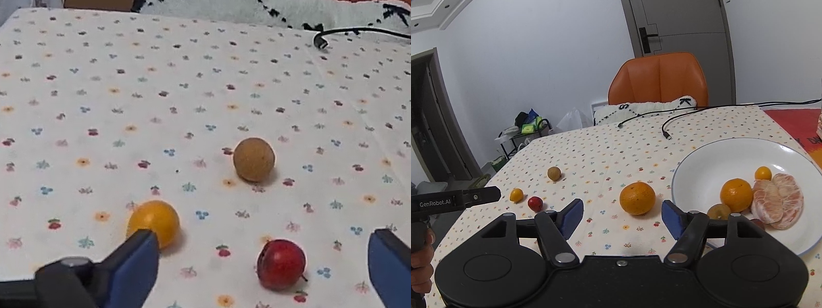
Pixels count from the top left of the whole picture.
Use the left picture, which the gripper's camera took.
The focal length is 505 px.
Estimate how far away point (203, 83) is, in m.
0.40
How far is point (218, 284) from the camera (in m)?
0.23
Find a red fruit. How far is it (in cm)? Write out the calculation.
Pixel: (280, 262)
Opposite edges: (256, 261), (305, 270)
Span in the image = sqrt((305 - 256)^2 + (270 - 261)^2) = 50 px
Real span ≈ 2.4 cm
Distance from the camera = focal length * real span / span in the image = 505 * 2.4 / 50 = 24.2 cm
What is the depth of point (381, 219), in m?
0.30
